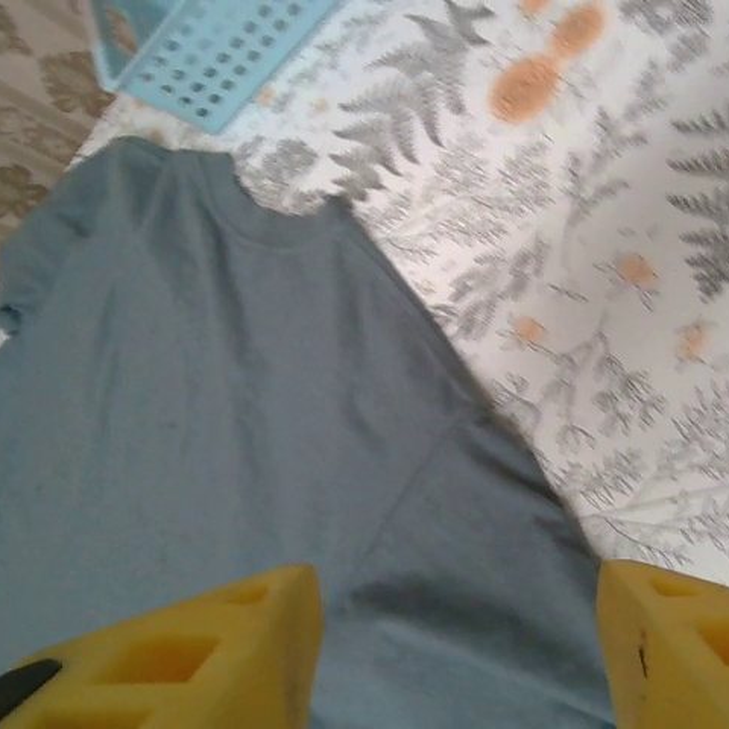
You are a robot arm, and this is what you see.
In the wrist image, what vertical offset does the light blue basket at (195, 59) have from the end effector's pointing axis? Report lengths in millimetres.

91 mm up

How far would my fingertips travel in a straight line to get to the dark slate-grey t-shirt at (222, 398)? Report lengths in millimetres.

344 mm

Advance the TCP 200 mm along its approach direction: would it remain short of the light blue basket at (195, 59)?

yep

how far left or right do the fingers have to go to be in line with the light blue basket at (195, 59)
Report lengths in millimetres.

177 mm to the left

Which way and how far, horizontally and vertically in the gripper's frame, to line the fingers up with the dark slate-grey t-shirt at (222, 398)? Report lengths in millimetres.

153 mm to the left; 119 mm down

